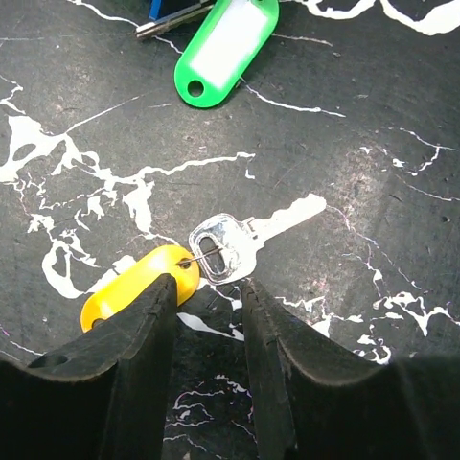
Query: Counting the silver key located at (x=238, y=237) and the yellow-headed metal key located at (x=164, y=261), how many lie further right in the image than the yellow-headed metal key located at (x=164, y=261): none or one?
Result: One
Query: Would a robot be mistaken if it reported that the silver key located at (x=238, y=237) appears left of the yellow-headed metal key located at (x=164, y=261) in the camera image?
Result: Yes
